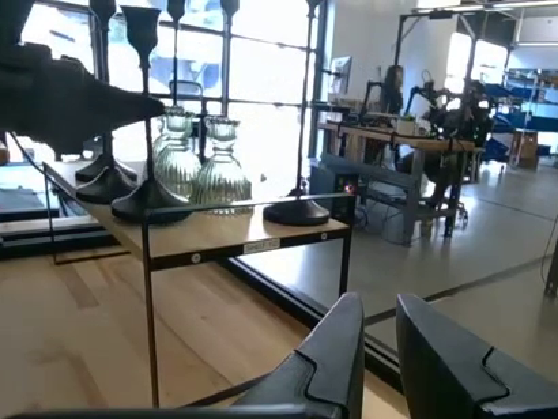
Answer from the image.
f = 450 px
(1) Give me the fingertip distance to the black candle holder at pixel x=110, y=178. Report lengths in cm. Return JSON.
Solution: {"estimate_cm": 43.9}
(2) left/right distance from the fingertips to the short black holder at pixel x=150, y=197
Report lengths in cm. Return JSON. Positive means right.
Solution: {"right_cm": -19.5}
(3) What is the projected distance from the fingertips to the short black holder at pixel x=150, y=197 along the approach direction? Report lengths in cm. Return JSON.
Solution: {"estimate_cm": 30.7}
